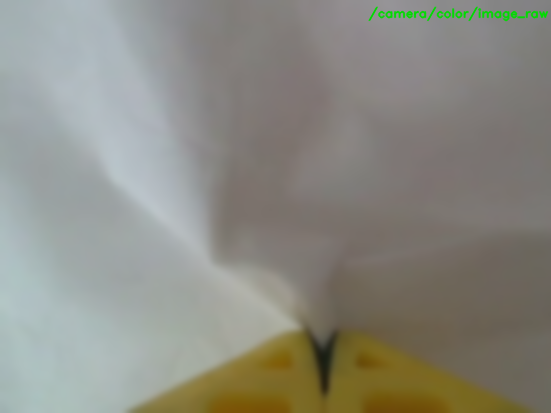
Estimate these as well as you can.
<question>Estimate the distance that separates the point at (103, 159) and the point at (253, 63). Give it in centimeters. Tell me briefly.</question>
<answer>3.4cm or so.</answer>
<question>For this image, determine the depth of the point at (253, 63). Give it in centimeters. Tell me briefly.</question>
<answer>Estimated at 10.3cm.</answer>
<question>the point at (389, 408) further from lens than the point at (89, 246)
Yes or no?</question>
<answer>no</answer>
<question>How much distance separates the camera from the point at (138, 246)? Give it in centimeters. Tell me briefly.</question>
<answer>Close to 10.5cm.</answer>
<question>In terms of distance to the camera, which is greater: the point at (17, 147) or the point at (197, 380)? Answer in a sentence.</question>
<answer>I'd go with the point at (17, 147).</answer>
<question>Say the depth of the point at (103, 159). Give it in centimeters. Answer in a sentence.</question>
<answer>The point at (103, 159) sits about 10.8cm away.</answer>
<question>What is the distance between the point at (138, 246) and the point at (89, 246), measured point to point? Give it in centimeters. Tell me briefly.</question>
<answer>Looks like 1.1cm.</answer>
